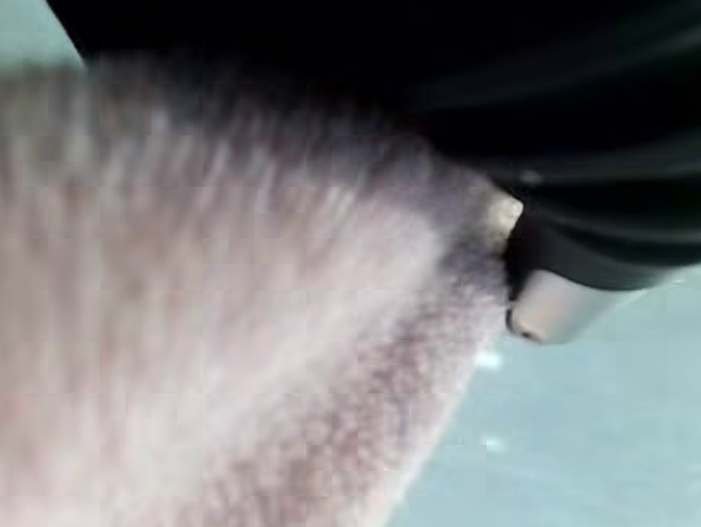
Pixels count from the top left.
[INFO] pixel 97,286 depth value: 0.052 m.
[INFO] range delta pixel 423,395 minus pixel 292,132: 0.022 m.
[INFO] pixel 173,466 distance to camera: 0.059 m.
